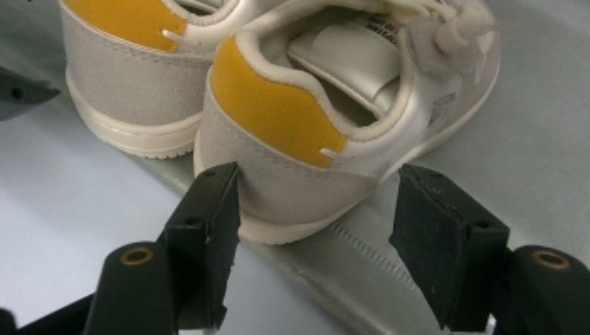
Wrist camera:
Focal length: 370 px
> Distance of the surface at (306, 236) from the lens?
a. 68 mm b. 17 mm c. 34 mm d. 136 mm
d
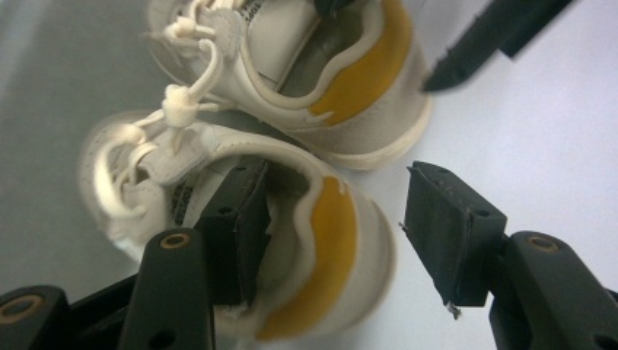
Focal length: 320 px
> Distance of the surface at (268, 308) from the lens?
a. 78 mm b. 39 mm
a
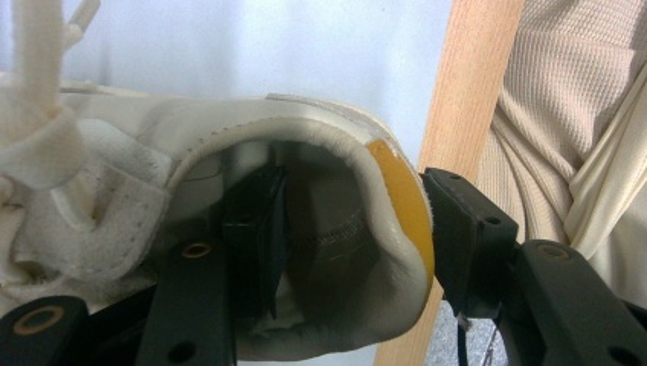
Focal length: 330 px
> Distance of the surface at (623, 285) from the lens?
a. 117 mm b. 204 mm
b
